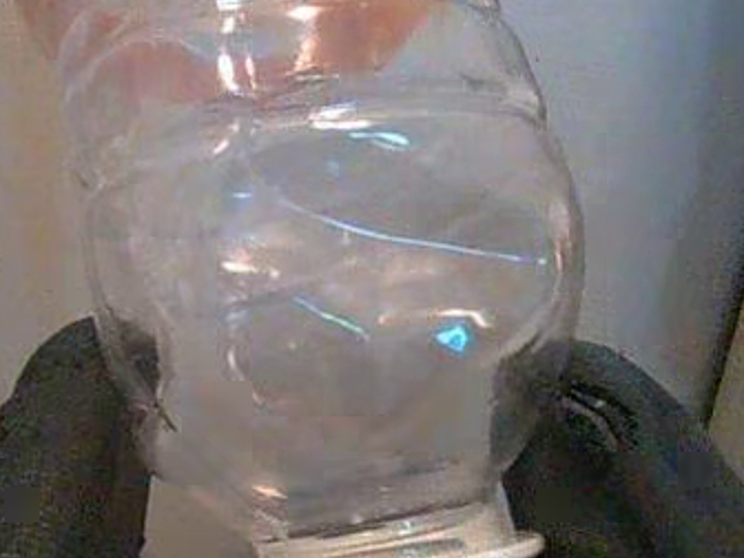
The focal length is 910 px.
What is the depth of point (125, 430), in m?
0.080
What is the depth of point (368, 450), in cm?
7.6
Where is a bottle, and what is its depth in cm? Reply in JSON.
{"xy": [333, 231], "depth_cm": 7.9}
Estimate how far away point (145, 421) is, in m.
0.080
